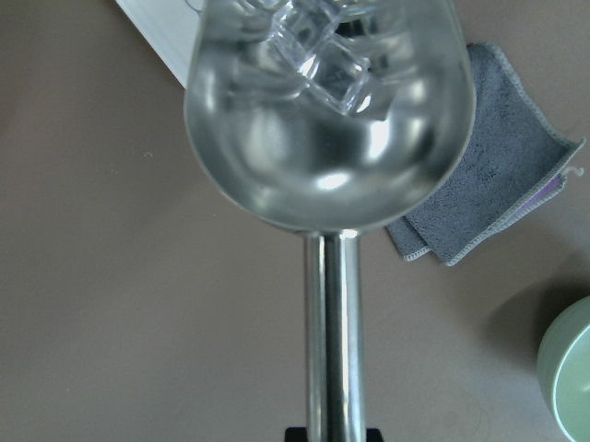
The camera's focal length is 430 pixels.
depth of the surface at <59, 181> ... 0.311 meters
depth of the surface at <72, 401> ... 0.350 meters
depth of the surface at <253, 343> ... 0.346 meters
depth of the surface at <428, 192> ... 0.137 meters
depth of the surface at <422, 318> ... 0.349 meters
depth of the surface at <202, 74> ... 0.138 meters
